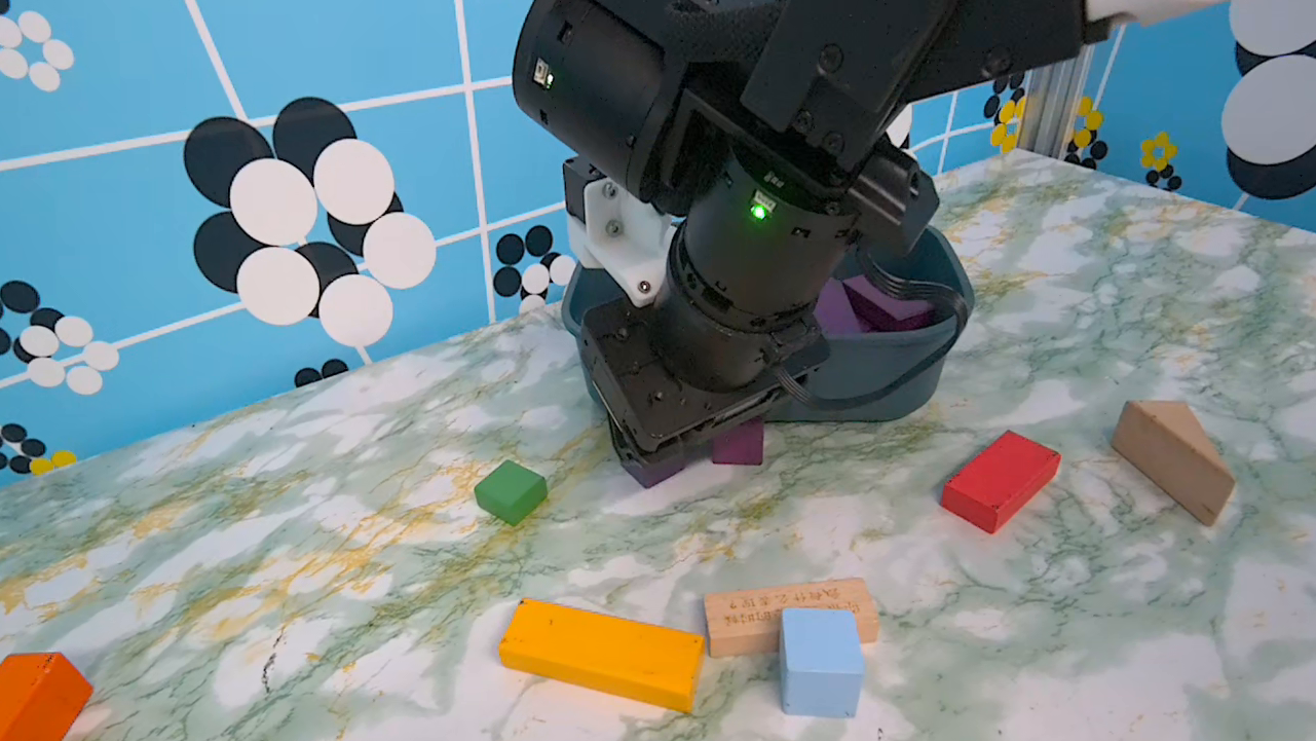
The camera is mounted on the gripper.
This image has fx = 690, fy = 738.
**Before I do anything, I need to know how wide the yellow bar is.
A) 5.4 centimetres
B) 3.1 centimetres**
B

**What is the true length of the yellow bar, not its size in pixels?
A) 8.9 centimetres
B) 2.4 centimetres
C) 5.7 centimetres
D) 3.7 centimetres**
A

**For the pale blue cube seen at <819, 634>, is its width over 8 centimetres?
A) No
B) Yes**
A

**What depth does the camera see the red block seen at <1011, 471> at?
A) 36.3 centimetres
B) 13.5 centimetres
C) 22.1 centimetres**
A

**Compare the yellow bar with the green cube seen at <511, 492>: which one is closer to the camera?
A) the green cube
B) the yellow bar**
B

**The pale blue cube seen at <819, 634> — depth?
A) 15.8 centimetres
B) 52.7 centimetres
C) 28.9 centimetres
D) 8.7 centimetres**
C

